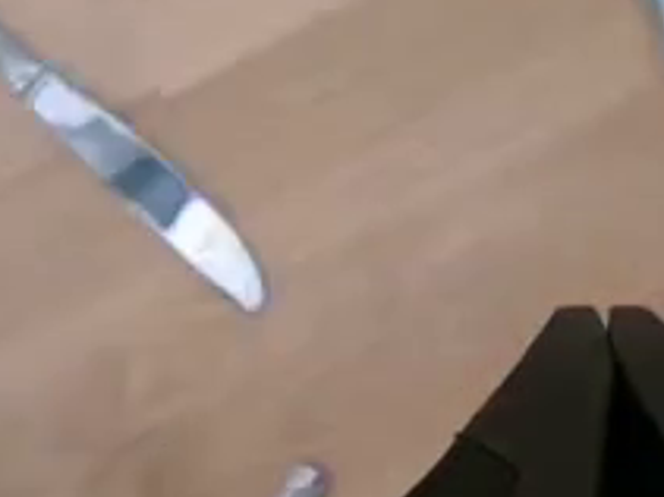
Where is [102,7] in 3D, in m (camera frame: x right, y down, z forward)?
(-0.076, -0.082, 0.359)

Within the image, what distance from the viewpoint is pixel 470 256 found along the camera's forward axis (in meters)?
0.334

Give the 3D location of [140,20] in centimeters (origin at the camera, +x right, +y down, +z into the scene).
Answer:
(-6.4, -7.8, 35.6)

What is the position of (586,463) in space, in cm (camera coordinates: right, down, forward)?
(1.8, 1.5, 7.0)

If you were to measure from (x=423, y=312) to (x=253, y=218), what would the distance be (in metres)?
0.064

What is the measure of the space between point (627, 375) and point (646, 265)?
0.251 m

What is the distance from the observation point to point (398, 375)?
1.101ft

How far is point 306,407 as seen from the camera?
34.0 cm

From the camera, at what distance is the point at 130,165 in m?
0.353

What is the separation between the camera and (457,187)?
13.21 inches

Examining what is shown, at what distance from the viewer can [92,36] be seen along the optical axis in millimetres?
359

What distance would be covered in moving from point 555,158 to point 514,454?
27.0 cm

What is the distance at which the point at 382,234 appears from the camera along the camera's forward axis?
339 mm

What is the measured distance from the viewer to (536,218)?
331 mm

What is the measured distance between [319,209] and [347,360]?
5.0cm

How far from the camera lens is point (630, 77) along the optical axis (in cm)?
32.8

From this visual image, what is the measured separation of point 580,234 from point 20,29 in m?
0.202
